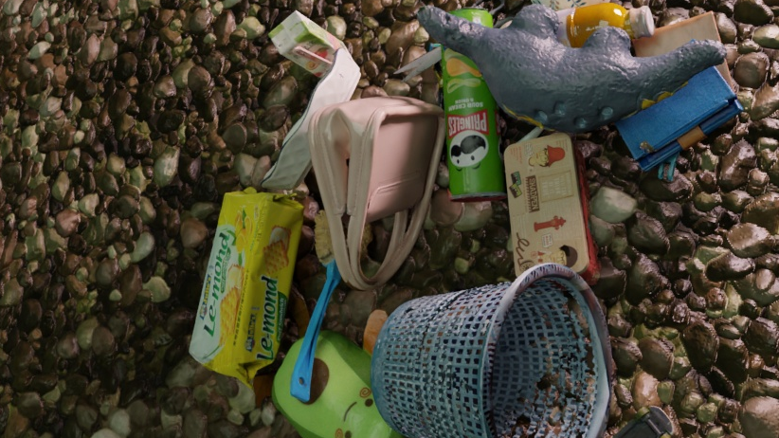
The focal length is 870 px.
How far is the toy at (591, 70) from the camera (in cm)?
99.2
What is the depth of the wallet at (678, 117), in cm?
99.5
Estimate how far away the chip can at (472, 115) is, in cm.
107.0
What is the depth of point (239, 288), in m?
1.073
